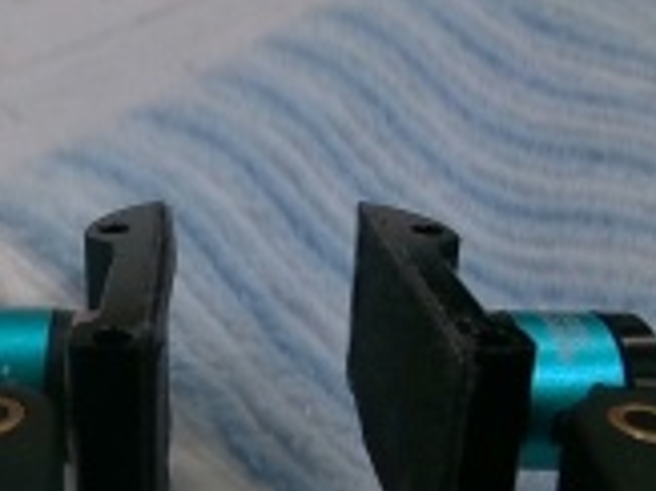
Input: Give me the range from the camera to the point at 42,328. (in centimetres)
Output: 8
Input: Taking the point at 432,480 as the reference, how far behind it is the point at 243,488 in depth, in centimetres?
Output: 3
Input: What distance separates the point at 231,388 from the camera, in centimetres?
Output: 13
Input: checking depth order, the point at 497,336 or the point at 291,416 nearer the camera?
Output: point at 497,336
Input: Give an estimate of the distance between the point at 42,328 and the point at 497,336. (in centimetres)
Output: 4
